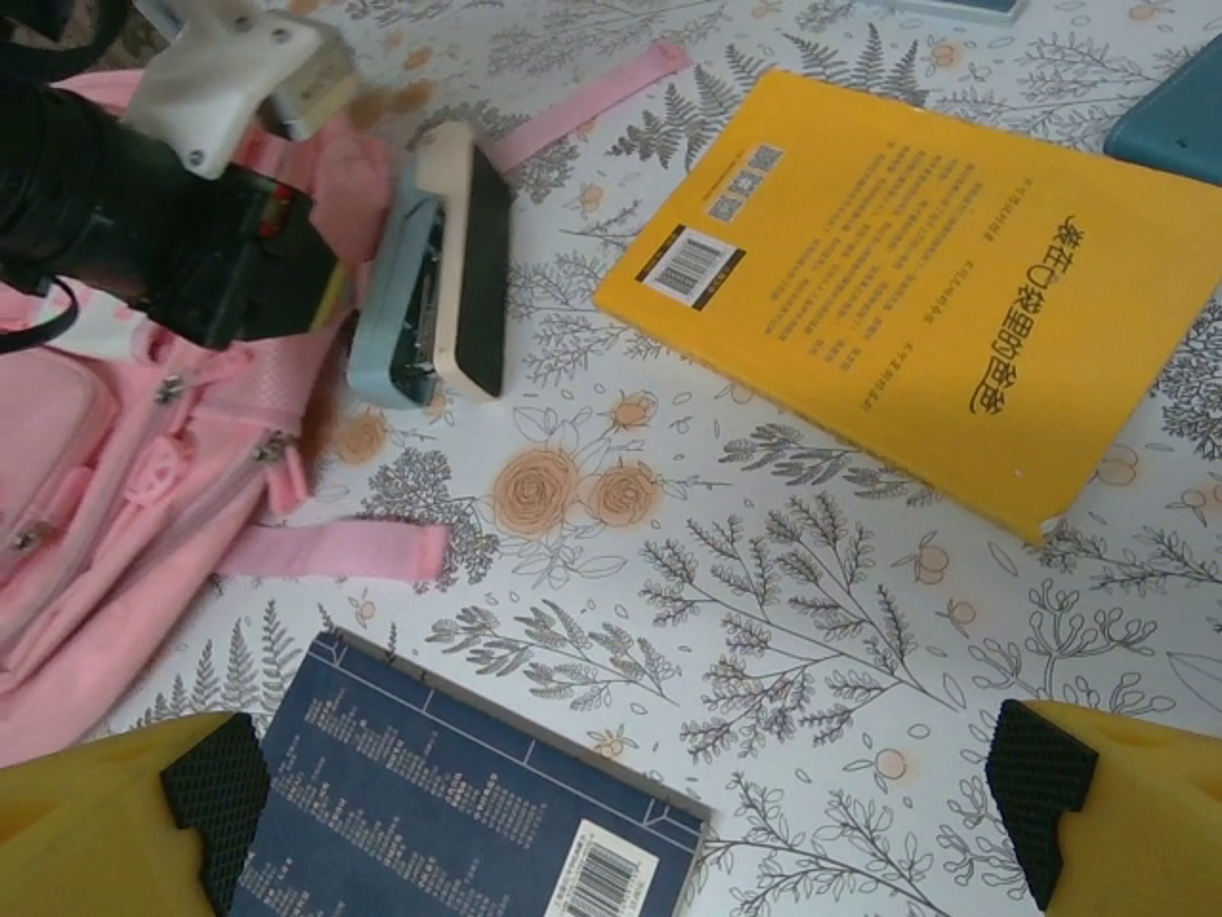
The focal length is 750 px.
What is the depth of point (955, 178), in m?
0.298
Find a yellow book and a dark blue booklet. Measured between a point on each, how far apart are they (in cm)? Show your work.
Yellow book: pixel (955, 289), depth ≈ 28.0 cm
Dark blue booklet: pixel (442, 803), depth ≈ 27.3 cm
Gap in the image plane ≈ 27.1 cm
Depth gap = 28.0 − 27.3 = 0.7 cm
Total distance = √(gap in the image plane² + depth gap²) = √(27.1² + 0.7²) = 27.1 cm
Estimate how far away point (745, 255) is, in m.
0.320
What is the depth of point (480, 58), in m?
0.475
